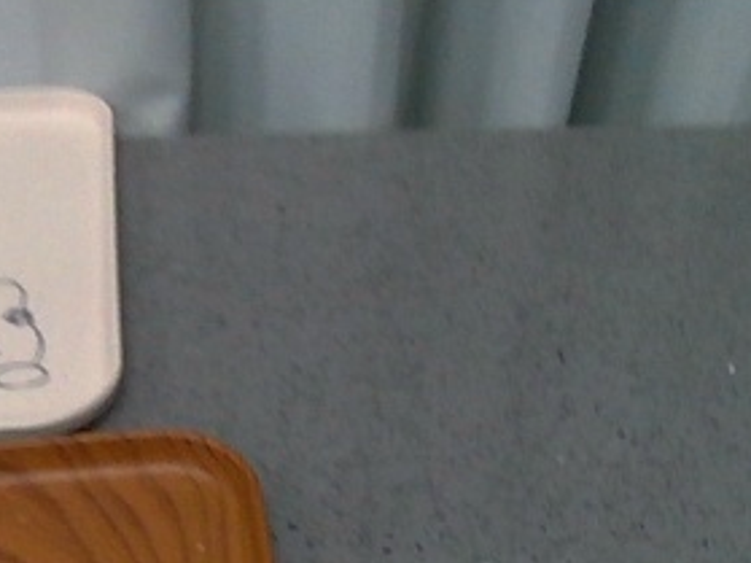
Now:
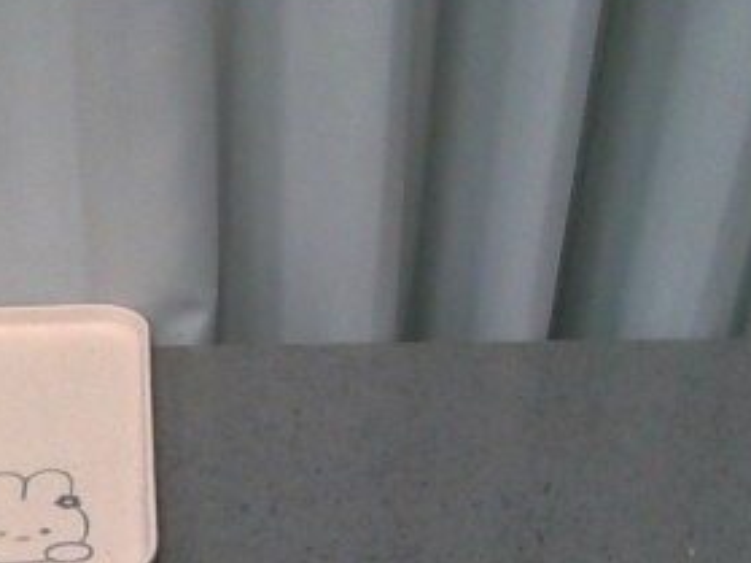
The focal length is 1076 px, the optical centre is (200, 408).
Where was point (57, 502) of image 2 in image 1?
[7, 318]
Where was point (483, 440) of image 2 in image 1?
[494, 242]
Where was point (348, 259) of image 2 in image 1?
[342, 33]
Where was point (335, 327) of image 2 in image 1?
[325, 114]
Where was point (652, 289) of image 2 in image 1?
[688, 68]
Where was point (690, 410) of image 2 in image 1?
[728, 207]
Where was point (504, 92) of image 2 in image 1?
out of view
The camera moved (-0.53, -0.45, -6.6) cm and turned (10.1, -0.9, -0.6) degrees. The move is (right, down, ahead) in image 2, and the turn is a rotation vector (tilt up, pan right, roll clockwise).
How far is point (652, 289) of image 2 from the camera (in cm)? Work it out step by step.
In image 1: (688, 68)
Lens distortion: small
Without the rotation = (688, 68) rotated by (-10.1, 0.9, 0.6) degrees = (692, 271)
Disparity in x = 692 − 652 = 40 px
Pixels from centre = 692 − 200 = 492 px
Depth = (focal length × move right − pixels from centre × move ahead) / disparity = (1076 × (-0.53) − 492 × (-6.6)) / 40 = (-570.28 − (-3247.2)) / 40 = 2676.92 / 40 = 66.9 cm
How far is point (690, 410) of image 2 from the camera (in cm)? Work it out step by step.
In image 1: (728, 207)
Lens distortion: small
Without the rotation = (728, 207) rotated by (-10.1, 0.9, 0.6) degrees = (741, 404)
Disparity in x = 741 − 690 = 51 px
Pixels from centre = 741 − 200 = 541 px
Depth = (focal length × move right − pixels from centre × move ahead) / disparity = (1076 × (-0.53) − 541 × (-6.6)) / 51 = (-570.28 − (-3570.6)) / 51 = 3000.32 / 51 = 58.8 cm
